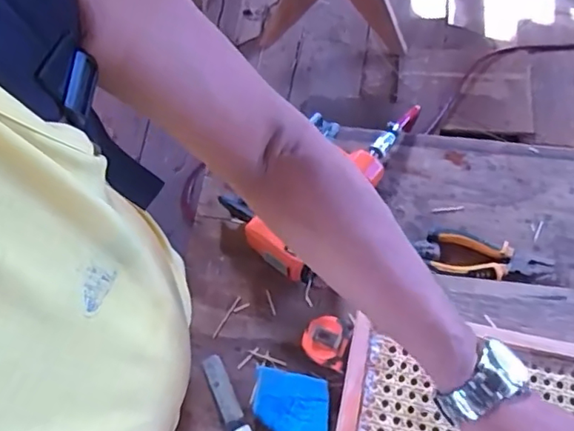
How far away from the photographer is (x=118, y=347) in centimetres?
34.2

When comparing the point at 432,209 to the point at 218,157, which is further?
the point at 432,209

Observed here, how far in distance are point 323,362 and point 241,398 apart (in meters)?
0.108

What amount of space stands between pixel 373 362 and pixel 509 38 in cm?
161.5

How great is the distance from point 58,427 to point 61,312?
2.83 inches

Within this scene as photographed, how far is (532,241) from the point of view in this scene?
29.61 inches

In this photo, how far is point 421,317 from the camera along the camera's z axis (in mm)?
401

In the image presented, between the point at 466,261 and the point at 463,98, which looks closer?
the point at 466,261

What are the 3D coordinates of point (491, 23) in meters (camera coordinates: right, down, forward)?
(0.682, -0.641, 1.896)

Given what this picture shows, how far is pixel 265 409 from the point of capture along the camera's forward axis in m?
0.659

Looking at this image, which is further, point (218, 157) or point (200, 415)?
point (200, 415)

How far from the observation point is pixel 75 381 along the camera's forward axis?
309 mm

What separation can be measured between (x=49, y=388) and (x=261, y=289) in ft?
1.479

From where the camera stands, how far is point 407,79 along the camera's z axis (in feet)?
5.876

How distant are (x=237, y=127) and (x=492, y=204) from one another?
516mm

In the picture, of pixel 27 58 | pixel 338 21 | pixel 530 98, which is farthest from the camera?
pixel 338 21

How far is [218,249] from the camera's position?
753 millimetres

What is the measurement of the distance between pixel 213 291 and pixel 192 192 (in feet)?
2.658

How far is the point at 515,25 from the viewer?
1.879 meters

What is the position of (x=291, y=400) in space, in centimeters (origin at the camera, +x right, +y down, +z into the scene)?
(0.5, 21.7, 65.5)

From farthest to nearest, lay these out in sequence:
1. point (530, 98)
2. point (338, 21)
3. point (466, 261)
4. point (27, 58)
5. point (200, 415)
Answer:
point (338, 21), point (530, 98), point (466, 261), point (200, 415), point (27, 58)

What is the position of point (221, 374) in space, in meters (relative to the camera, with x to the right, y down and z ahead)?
(-0.082, 0.197, 0.688)

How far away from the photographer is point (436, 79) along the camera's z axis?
1786 millimetres
